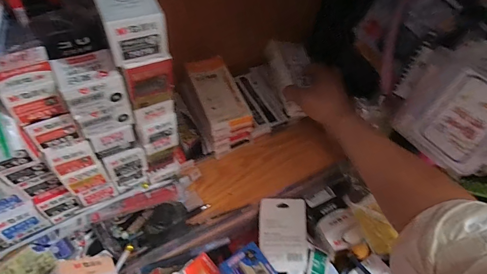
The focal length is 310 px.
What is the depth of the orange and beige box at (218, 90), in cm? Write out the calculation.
Opposite edges: (193, 62), (231, 133)
True size ≈ 13.8 cm
Apparent size = sqrt((231 - 193)^2 + (133 - 62)^2) = 81 px
Depth = focal length * true size / apparent size = 310 * 13.8 / 81 = 52.8 cm
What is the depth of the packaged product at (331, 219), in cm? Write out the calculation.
Opposite edges: (317, 191), (342, 250)
True size ≈ 11.2 cm
Apparent size = sqrt((342 - 317)^2 + (250 - 191)^2) = 64 px
Depth = focal length * true size / apparent size = 310 * 11.2 / 64 = 54.2 cm
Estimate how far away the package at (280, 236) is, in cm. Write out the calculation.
Opposite edges: (287, 198), (287, 273)
True size ≈ 12.5 cm
Apparent size = 273 - 198 = 75 px
Depth = focal length * true size / apparent size = 310 * 12.5 / 75 = 51.7 cm
